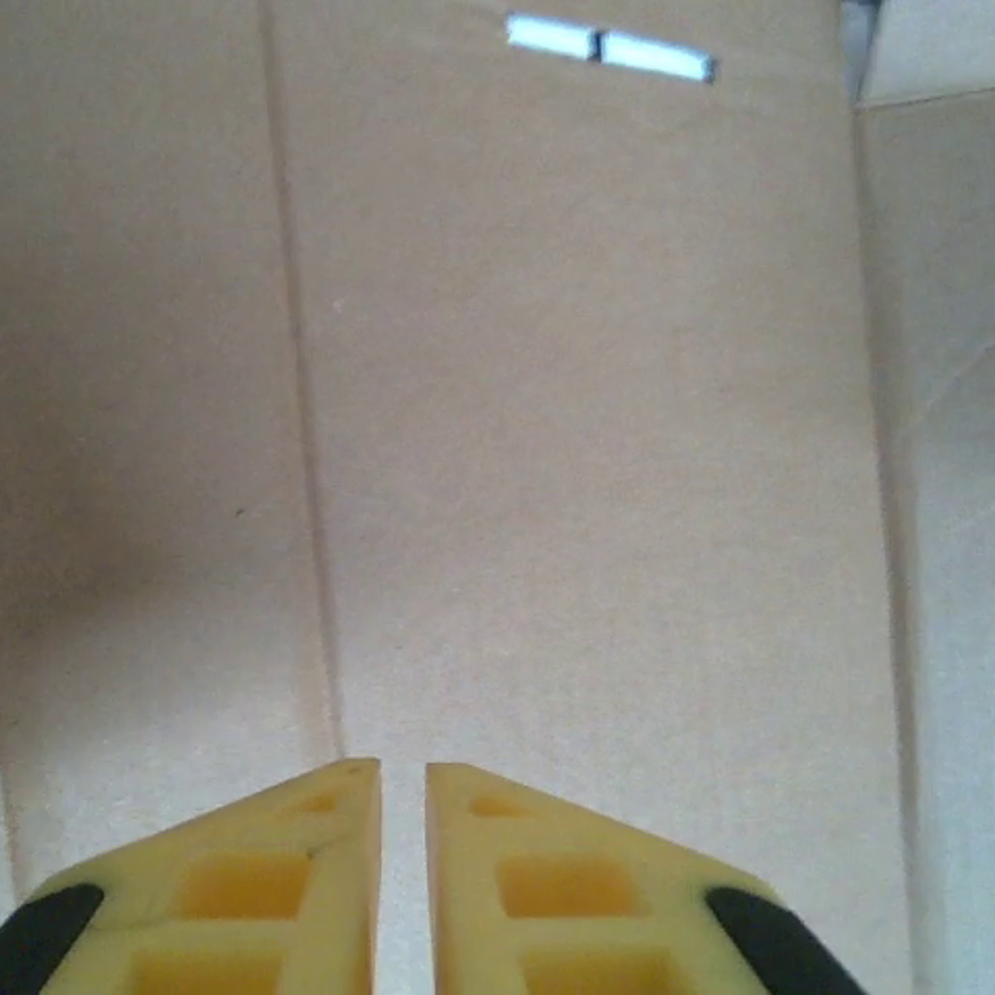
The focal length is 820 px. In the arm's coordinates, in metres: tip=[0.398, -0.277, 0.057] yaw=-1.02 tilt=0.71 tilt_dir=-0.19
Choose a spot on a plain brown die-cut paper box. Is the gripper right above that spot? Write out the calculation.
Plain brown die-cut paper box: at (560, 415)
Spot straight below the gripper: (257, 721)
Error right in the image ~ 0.062 m
Error up in the image ~ 0.055 m
Image right, in the arm's axes = (cos(yaw), sin(yaw)) = (cos(-1.02), sin(-1.02)) = (0.523, -0.852)
Image up, in the arm's axes = (-sin(yaw), cos(yaw)) = (0.852, 0.523)
Move = error right * image right + error up * image up = 0.062 * (0.523, -0.852) + 0.055 * (0.852, 0.523) = (0.079, -0.024) m
Goal = tip + move = (0.398, -0.277) + (0.079, -0.024) = (0.477, -0.301) m
Length of the move = sqrt(0.079**2 + (-0.024)**2) = 0.083 m
Lined up (within 0.02 m)? 0.083 >= 0.02, so no
